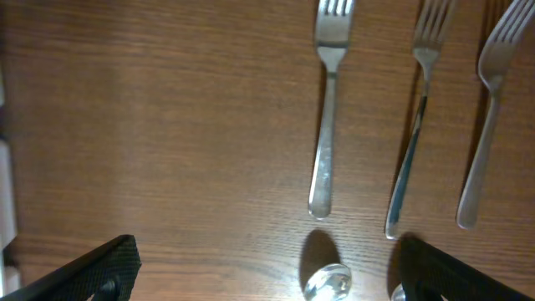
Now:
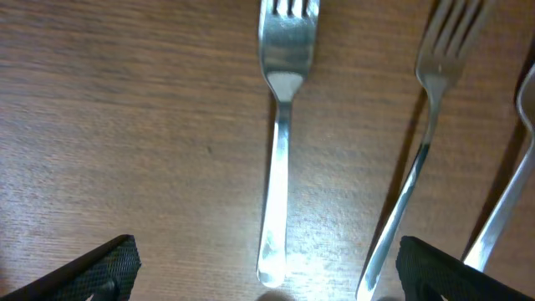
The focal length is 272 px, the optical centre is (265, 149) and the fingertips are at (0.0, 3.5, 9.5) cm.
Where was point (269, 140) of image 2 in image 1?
[320, 99]
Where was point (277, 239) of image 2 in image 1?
[324, 178]
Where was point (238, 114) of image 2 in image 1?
[300, 80]
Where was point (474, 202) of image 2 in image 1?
[462, 147]
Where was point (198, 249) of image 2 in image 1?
[265, 188]
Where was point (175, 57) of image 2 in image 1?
[262, 42]
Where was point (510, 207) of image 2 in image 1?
[486, 151]
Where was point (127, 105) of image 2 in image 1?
[226, 75]
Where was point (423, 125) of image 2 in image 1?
[420, 88]
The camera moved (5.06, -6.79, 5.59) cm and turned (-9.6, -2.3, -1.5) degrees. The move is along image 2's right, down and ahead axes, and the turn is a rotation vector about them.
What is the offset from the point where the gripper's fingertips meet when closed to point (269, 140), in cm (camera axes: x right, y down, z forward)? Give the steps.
Match in image 1: (320, 99)
Lens distortion: small
Corrected for the turn = (320, 99) rotated by (9.6, 2.3, 1.5) degrees = (336, 51)
Parallax in y = 51 - 140 = -89 px
Pixels from centre = 51 - 149 = -98 px
Depth = (focal length × move down - pixels from centre × move ahead) / parallax = (272 × (-6.79) - (-98) × 5.59) / (-89) = (-1846.88 - (-547.82)) / (-89) = -1299.06 / (-89) = 14.6 cm
Right of the camera = (x - centre x) × depth / focal length = (269 - 265) × 14.6 / 272 = 0.2 cm
Down from the camera = (y - centre y) × depth / focal length = (140 - 149) × 14.6 / 272 = -0.5 cm
Offset = (right, down, depth) - fingertips = (0.2, -0.5, 14.6) - (0.0, 3.5, 9.5) = (0.2, -4.0, 5.1) cm
Between the fingers? no
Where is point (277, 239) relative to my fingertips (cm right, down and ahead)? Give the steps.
Match in image 1: (324, 178)
Lens distortion: small
Corrected for the turn = (324, 178) rotated by (9.6, 2.3, 1.5) degrees = (335, 134)
Parallax in y = 134 - 239 = -105 px
Pixels from centre = 134 - 149 = -15 px
Depth = (focal length × move down - pixels from centre × move ahead) / parallax = (272 × (-6.79) - (-15) × 5.59) / (-105) = (-1846.88 - (-83.85)) / (-105) = -1763.03 / (-105) = 16.8 cm
Right of the camera = (x - centre x) × depth / focal length = (277 - 265) × 16.8 / 272 = 0.7 cm
Down from the camera = (y - centre y) × depth / focal length = (239 - 149) × 16.8 / 272 = 5.6 cm
Offset = (right, down, depth) - fingertips = (0.7, 5.6, 16.8) - (0.0, 3.5, 9.5) = (0.7, 2.1, 7.3) cm
Between the fingers? no
